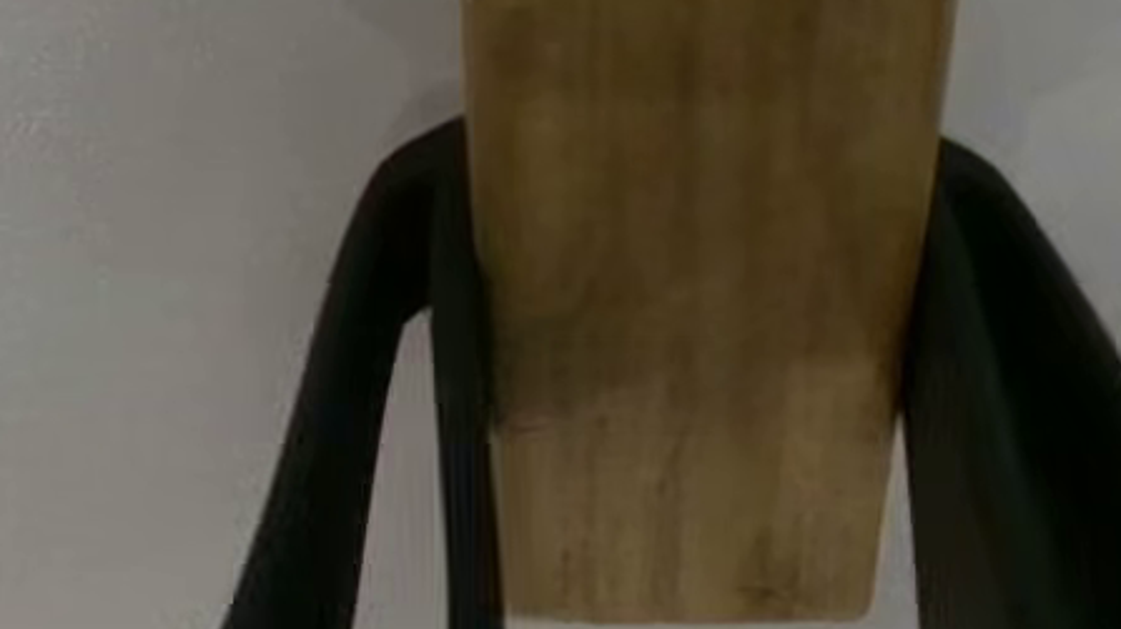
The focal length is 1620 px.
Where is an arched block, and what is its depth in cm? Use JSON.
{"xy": [705, 149], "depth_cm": 10.0}
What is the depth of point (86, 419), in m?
0.156
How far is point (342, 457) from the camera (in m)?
0.094
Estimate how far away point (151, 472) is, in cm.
16.0
